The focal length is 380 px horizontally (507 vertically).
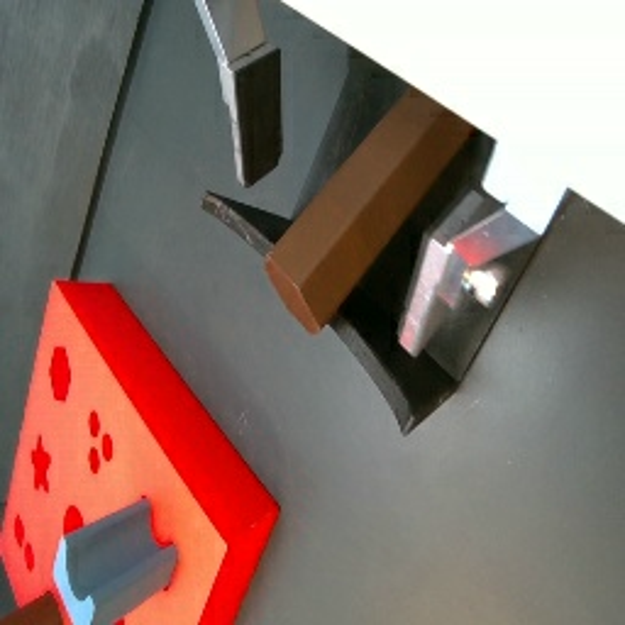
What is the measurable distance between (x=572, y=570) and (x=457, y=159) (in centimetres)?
14.5

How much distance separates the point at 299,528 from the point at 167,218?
8.03 inches

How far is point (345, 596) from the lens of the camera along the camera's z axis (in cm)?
22.2

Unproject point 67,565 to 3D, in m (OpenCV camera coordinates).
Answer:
(-0.126, 0.100, 0.201)

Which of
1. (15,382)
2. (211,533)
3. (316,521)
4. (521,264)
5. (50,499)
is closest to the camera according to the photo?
(521,264)

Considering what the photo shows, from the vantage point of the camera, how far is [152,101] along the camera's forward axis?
1.041ft

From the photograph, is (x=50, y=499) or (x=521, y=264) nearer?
(x=521, y=264)

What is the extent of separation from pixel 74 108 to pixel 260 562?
31.9 centimetres

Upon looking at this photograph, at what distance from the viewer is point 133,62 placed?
330 mm

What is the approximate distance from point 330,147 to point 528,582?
19.0cm

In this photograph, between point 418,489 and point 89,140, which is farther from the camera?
point 89,140

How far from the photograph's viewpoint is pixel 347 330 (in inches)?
6.14

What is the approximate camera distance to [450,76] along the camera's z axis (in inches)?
2.86

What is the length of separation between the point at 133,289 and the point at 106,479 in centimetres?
12.4

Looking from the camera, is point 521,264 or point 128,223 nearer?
point 521,264

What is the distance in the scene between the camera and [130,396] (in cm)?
25.6

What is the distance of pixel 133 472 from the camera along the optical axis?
25.1 cm

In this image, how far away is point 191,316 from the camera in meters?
0.29

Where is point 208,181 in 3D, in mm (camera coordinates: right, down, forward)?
(-71, -74, 281)

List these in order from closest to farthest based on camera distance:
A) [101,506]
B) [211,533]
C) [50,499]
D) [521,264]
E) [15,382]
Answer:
1. [521,264]
2. [211,533]
3. [101,506]
4. [50,499]
5. [15,382]

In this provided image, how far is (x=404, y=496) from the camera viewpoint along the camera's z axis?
203mm

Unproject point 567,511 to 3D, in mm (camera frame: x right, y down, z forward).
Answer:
(113, 64, 164)

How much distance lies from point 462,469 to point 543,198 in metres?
0.13
